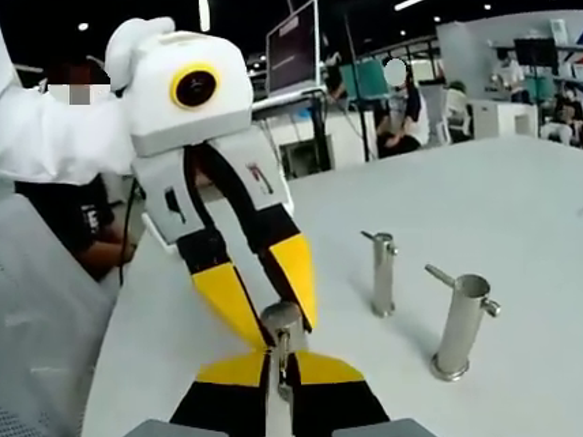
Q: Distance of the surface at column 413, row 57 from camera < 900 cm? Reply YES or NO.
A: YES.
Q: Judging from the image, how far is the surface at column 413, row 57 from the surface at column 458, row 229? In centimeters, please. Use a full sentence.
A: Between the surface at column 413, row 57 and the surface at column 458, row 229, the distance is 568.8 cm.
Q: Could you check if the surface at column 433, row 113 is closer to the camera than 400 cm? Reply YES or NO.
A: YES.
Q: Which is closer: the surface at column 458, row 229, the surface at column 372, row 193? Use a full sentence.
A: Weighing the surface at column 458, row 229 against the surface at column 372, row 193 for camera distance, the nearer is the surface at column 458, row 229.
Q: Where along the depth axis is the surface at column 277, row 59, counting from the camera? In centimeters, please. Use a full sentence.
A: The depth at the surface at column 277, row 59 is 81.5 cm.
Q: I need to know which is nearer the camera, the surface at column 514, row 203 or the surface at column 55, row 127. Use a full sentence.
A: For the surface at column 514, row 203 versus the surface at column 55, row 127, closer to the camera is the surface at column 55, row 127.
